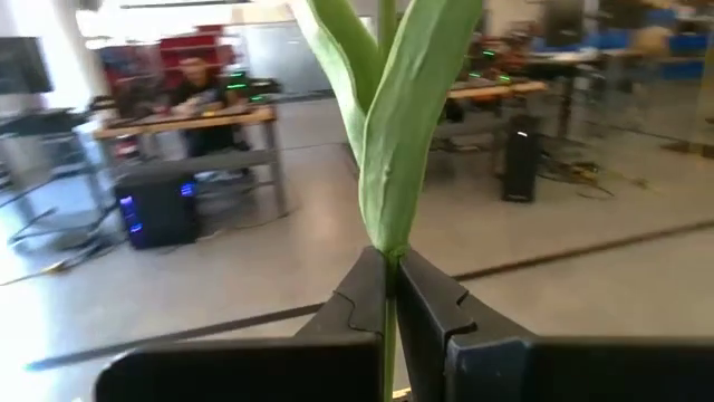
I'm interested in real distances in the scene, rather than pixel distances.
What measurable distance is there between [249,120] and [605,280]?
2.443 metres

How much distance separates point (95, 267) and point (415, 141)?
303.8cm

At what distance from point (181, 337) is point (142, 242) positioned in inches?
44.64

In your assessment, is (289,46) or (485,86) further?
(289,46)

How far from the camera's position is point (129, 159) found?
108.32 inches

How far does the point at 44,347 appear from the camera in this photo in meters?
1.760

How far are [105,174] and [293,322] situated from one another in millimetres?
2036

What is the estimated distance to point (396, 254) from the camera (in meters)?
0.097

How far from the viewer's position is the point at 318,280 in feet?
6.999

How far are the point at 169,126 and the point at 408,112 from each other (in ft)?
9.343

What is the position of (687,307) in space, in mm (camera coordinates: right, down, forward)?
(1530, 506, 1700)

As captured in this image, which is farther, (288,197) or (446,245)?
(288,197)

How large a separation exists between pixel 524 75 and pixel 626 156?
1.432 meters

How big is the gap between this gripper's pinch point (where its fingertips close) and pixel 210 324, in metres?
1.994

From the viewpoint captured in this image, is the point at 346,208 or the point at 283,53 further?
the point at 283,53

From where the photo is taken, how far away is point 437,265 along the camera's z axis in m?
2.204

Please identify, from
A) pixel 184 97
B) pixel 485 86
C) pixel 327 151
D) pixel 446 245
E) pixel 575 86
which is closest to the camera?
pixel 446 245

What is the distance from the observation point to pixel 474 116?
11.804 ft

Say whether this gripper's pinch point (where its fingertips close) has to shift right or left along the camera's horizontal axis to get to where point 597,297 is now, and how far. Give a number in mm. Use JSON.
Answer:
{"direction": "right", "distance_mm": 1165}

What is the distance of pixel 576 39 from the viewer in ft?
12.528

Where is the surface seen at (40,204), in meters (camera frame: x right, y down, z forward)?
(-2.934, 0.036, 3.240)

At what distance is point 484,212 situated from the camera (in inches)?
111.46

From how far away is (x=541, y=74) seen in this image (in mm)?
3759

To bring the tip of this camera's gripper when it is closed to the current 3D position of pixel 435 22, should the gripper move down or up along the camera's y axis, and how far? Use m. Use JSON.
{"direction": "up", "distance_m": 0.058}

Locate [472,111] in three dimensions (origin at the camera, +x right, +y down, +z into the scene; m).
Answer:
(1.083, -0.903, 3.638)

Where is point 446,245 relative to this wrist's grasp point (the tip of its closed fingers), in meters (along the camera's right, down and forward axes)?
(0.535, 0.275, 2.303)

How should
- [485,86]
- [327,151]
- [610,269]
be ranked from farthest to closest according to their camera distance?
1. [327,151]
2. [485,86]
3. [610,269]
